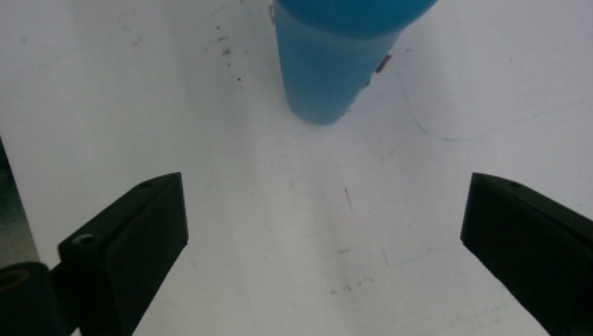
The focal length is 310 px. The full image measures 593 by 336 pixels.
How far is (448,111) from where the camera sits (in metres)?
0.22

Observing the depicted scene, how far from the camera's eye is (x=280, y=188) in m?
0.23

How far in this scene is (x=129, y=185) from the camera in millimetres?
228

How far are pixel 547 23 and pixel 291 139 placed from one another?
204 mm

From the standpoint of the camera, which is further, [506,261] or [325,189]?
[325,189]

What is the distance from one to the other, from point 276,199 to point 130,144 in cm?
11.7

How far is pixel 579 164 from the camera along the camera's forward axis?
22.0 centimetres

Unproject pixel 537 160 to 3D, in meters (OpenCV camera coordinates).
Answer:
(0.177, -0.005, 0.221)

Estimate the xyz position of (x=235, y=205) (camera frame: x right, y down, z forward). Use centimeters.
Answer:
(-4.5, 2.8, 22.7)

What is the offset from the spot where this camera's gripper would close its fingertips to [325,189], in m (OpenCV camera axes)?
(0.013, 0.010, 0.113)

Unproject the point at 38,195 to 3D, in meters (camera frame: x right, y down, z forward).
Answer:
(-0.197, 0.021, 0.231)

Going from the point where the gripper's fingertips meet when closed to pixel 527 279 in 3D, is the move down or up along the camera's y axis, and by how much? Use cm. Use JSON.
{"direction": "down", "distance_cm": 2.1}

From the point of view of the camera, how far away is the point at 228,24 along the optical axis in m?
0.23

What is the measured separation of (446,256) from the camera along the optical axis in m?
0.22

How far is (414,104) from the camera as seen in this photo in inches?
8.77

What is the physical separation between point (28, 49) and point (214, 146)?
6.27 inches

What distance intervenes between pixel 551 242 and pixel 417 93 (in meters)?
0.17

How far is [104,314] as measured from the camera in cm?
6.2

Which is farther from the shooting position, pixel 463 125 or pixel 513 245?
pixel 463 125

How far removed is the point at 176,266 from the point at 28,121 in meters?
0.16

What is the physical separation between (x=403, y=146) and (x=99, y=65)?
23.5 centimetres

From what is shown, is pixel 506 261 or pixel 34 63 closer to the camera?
pixel 506 261

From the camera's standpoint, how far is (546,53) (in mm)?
220

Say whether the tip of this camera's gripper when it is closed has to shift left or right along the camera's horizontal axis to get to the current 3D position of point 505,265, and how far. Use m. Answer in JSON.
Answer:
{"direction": "right", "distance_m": 0.047}

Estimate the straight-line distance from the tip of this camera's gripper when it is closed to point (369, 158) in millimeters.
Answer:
122
